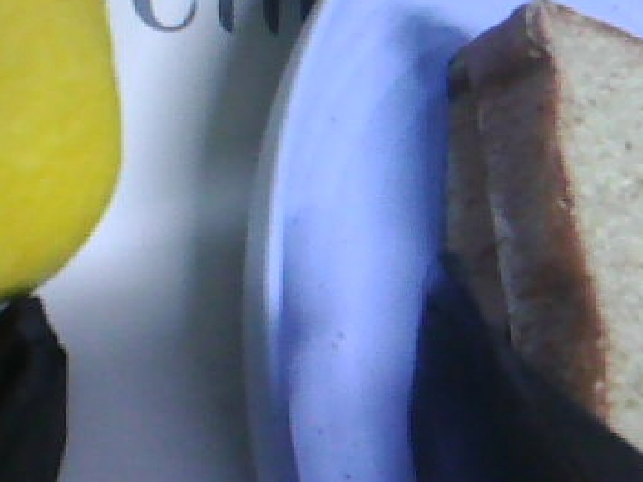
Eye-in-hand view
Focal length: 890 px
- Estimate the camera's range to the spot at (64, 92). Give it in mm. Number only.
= 94
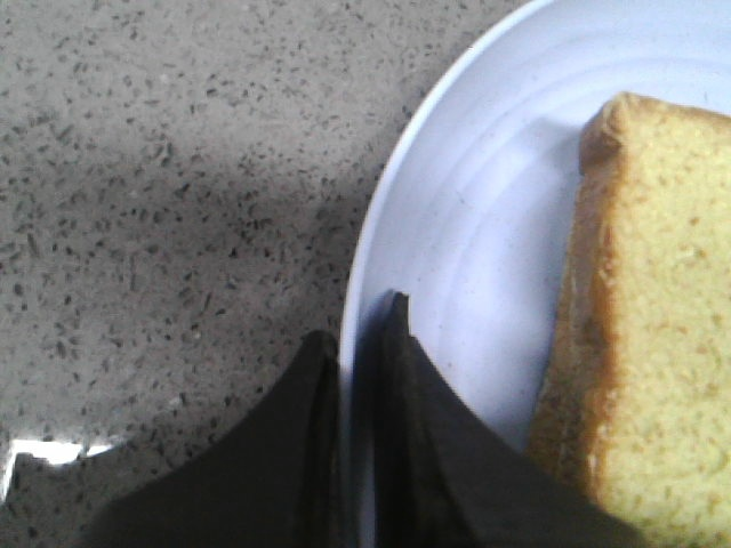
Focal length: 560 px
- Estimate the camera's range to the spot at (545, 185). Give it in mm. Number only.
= 167
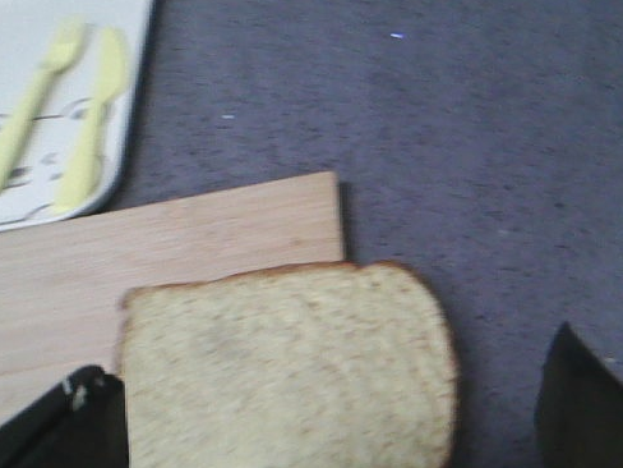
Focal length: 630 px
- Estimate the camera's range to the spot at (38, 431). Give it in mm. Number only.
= 89
